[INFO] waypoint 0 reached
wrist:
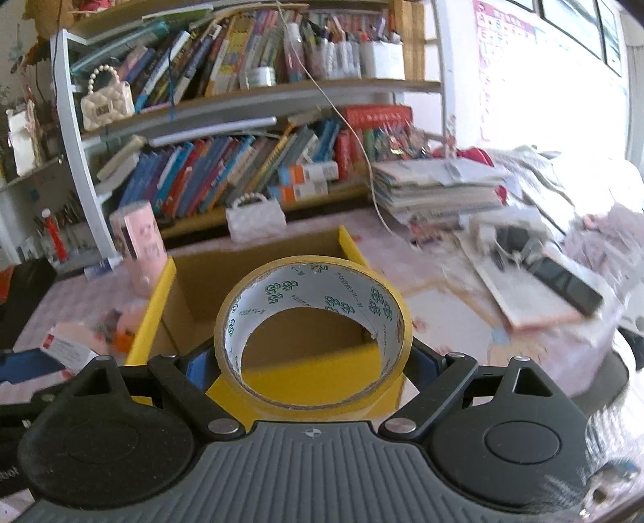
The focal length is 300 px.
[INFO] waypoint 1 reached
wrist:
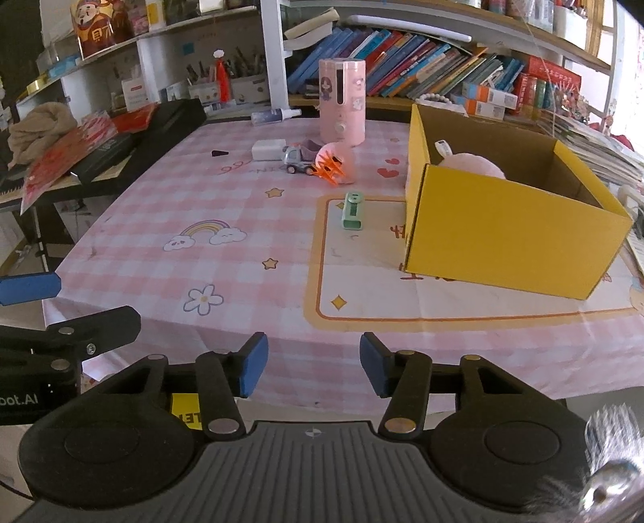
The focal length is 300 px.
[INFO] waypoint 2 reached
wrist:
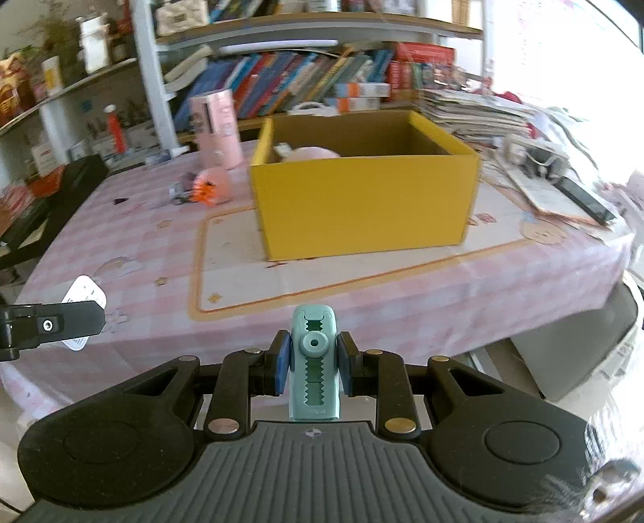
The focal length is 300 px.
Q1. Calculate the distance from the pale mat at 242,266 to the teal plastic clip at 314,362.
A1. about 24.8 cm

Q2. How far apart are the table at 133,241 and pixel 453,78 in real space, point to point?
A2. about 94.4 cm

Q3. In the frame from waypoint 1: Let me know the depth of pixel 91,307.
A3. about 27.4 cm

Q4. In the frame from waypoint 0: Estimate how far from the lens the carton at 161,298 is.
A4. about 31.4 cm

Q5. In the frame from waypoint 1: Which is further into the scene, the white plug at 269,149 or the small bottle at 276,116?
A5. the small bottle

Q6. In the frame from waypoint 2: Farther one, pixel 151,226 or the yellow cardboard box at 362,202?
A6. pixel 151,226

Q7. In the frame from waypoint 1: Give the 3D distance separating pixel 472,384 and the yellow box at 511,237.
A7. about 21.4 cm

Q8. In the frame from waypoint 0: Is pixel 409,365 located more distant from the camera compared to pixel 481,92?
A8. nope

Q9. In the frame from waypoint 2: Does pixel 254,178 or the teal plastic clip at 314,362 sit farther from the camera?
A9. pixel 254,178

